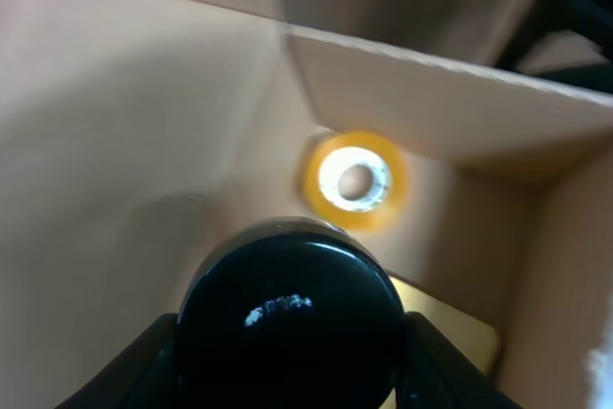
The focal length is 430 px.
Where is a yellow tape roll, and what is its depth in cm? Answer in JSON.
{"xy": [355, 148], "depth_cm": 24.9}
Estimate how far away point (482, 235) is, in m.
0.230
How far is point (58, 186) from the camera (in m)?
0.166
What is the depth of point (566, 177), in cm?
19.8
